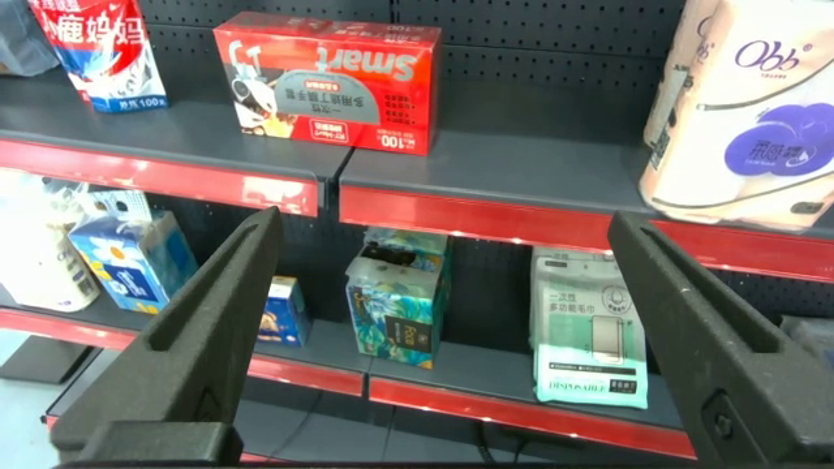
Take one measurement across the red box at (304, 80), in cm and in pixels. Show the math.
Physical size: about 23.0 cm
Endpoints: (226, 73), (435, 92)
Apparent size = sqrt((435 - 226)^2 + (92 - 73)^2) = 210 px
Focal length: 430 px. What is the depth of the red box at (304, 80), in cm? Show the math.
Depth = focal length * physical size / apparent size = 430 * 23.0 / 210 = 47.1 cm
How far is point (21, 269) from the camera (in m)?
0.722
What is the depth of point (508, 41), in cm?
59.5
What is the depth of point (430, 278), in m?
0.624
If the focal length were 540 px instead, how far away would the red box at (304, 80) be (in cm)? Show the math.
Depth = focal length * physical size / apparent size = 540 * 23.0 / 210 = 59.1 cm
